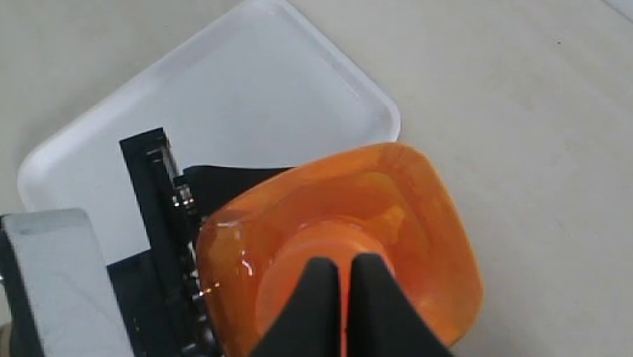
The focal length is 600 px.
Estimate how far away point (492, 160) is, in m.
0.385
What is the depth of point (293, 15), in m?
0.462
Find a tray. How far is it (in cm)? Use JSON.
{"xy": [250, 87], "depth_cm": 44.3}
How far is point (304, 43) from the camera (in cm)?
45.0
